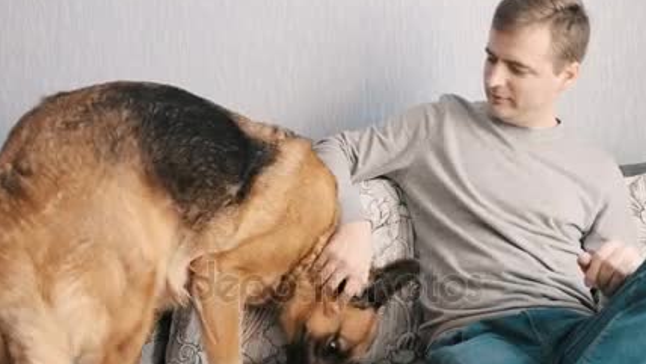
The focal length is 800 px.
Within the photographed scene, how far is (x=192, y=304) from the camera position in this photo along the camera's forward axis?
2103mm

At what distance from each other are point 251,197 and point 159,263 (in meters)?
0.29

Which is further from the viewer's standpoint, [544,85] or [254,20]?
[254,20]

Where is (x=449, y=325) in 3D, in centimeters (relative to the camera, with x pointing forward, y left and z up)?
(210, -33, -38)

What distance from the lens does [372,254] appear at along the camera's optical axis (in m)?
2.25

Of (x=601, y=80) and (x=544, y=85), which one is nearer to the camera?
(x=544, y=85)

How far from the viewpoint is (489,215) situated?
2158 mm

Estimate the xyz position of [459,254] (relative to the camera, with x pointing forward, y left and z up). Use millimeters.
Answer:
(2164, -372, -197)

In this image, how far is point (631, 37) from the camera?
264 cm

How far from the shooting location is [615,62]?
2.65 m

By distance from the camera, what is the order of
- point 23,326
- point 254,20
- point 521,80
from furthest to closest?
point 254,20
point 521,80
point 23,326

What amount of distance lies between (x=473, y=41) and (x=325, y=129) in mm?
569

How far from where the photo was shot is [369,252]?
7.21 ft

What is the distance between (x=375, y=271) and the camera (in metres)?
2.24

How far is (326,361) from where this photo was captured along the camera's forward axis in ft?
7.13

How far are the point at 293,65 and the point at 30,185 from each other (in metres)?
1.09

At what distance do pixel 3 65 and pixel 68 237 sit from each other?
1.07 m

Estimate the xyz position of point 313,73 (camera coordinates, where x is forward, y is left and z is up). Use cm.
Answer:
(265, 3, 36)

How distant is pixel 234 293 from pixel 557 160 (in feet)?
3.19

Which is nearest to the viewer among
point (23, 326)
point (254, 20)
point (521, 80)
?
point (23, 326)

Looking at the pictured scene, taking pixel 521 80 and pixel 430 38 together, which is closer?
pixel 521 80

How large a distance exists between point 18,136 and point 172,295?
536mm

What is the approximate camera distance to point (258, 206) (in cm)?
206
